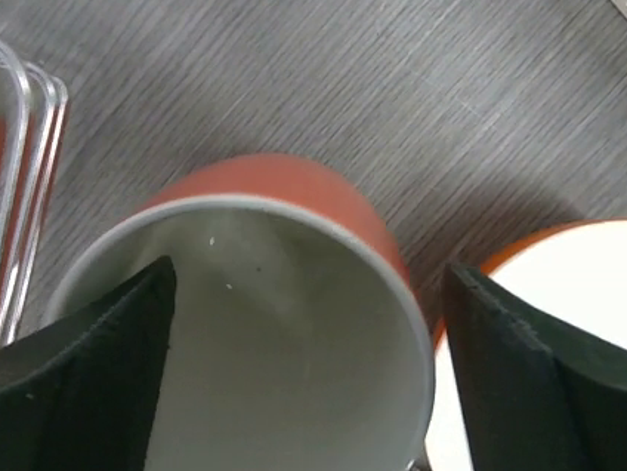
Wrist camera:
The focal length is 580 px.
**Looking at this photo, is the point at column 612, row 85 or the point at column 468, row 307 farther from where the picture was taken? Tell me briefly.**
Probably the point at column 612, row 85.

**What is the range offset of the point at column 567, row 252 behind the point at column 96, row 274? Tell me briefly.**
The gap is 0.050 m.

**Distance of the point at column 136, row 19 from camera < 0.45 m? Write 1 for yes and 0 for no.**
1

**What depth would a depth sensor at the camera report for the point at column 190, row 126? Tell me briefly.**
0.209 m from the camera.

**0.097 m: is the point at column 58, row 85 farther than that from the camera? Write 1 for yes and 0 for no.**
1

